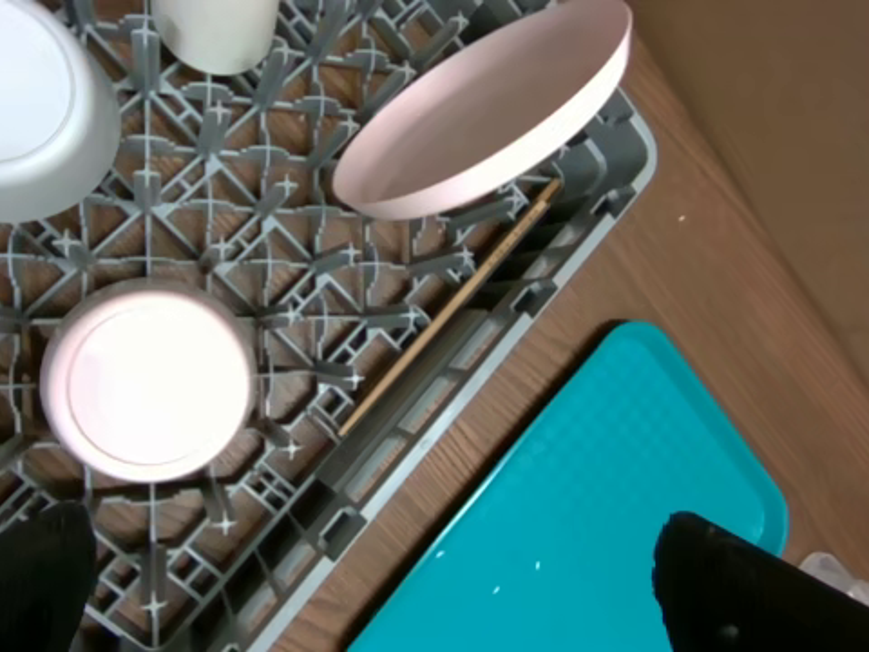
the thin wooden stick at (524, 225) depth estimate:
45.5 cm
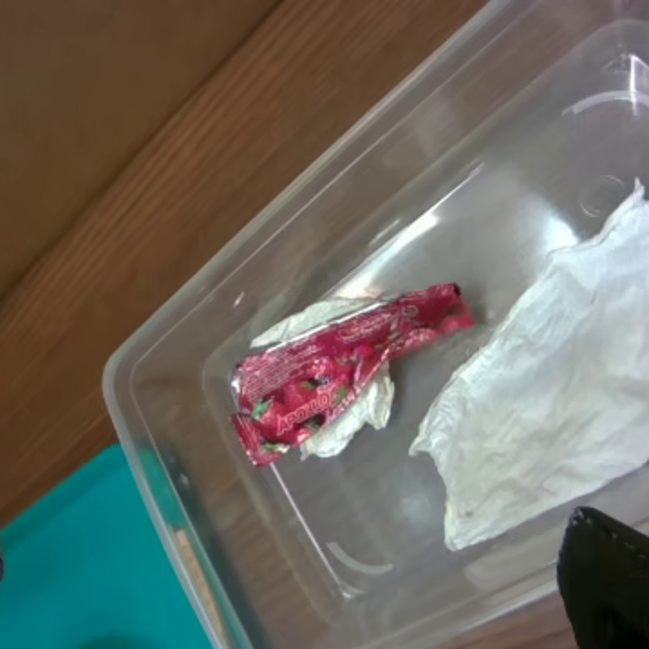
the red wrapper at (300, 380) depth estimate:
31.5 cm
